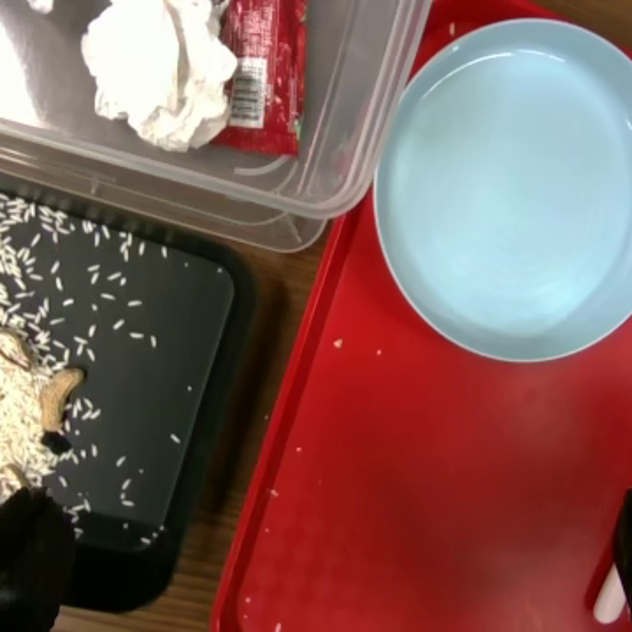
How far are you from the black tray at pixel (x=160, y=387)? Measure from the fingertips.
Approx. 9.0 inches

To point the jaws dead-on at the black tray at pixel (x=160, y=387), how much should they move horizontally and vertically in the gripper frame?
Left 3.8 inches and down 3.7 inches

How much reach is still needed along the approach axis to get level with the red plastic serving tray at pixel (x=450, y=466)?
Approx. 7.8 inches

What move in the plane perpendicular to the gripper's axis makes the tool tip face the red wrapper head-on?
Left 1.5 inches and up 3.0 inches

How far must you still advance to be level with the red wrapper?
Approx. 9.4 inches

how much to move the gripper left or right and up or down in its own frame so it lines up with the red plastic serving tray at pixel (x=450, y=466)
Right 2.6 inches and down 6.3 inches

